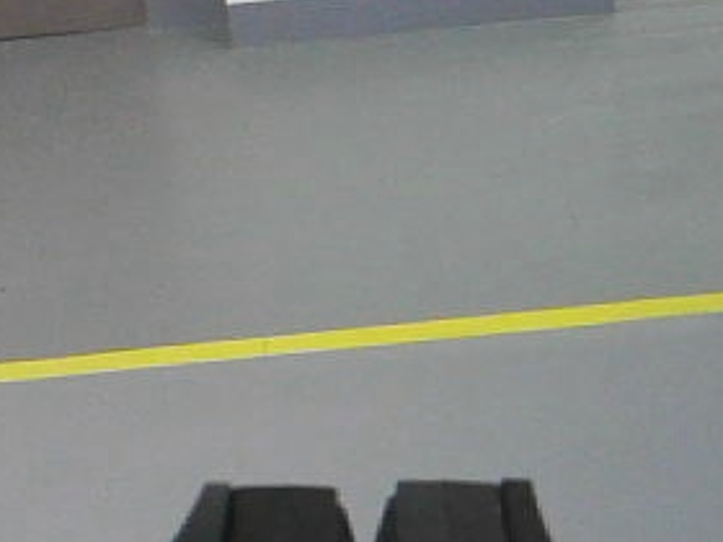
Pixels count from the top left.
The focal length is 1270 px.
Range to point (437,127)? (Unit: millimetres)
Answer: Looks like 2529 mm.
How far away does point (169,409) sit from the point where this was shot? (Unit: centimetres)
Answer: 173.3 cm, roughly.
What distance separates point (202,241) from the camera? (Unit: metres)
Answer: 2.185 m, roughly.
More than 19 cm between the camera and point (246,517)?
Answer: Nope
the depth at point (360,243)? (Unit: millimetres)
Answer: 2122 mm or so.
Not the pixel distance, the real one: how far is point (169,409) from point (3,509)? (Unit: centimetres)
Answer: About 26.0 cm apart.
